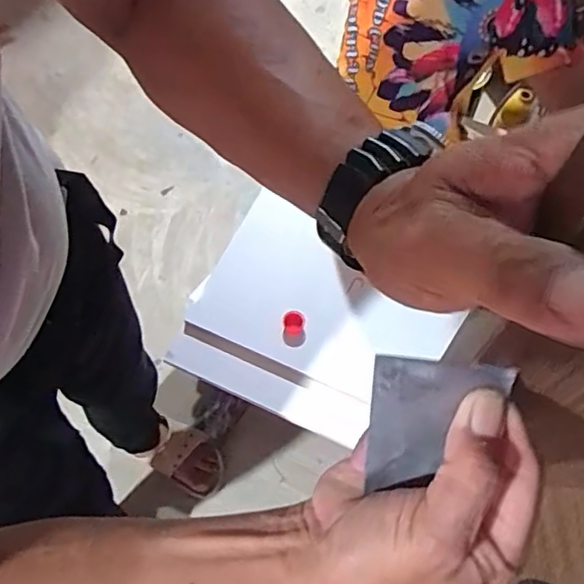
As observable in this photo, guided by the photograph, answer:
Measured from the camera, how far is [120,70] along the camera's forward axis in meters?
1.77

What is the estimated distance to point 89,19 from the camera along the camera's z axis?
354 millimetres

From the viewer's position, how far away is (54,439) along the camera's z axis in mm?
673

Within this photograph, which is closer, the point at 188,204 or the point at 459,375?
the point at 459,375

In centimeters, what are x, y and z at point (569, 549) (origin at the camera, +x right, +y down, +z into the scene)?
(23.5, 21.8, 49.6)

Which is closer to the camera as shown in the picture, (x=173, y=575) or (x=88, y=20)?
(x=173, y=575)

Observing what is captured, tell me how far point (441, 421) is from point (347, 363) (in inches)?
36.15

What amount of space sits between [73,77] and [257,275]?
955 mm

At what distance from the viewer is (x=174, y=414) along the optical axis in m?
1.31

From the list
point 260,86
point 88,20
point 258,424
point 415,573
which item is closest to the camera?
point 415,573

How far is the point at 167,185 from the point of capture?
163.1cm

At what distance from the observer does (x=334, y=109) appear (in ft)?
0.89

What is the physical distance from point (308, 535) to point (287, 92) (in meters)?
0.21

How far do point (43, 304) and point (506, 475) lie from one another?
0.34m

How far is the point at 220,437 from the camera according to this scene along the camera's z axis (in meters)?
1.29

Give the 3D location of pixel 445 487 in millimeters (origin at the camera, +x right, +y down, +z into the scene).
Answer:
(63, 80, 239)

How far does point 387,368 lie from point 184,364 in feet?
3.23

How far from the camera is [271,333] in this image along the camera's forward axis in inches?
47.59

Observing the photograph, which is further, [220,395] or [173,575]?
[220,395]

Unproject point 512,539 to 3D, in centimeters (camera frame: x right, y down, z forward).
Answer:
(9.7, 10.8, 25.6)

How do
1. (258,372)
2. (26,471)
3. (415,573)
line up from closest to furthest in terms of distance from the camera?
1. (415,573)
2. (26,471)
3. (258,372)

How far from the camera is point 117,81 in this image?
5.787 ft

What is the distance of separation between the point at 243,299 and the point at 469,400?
3.343ft
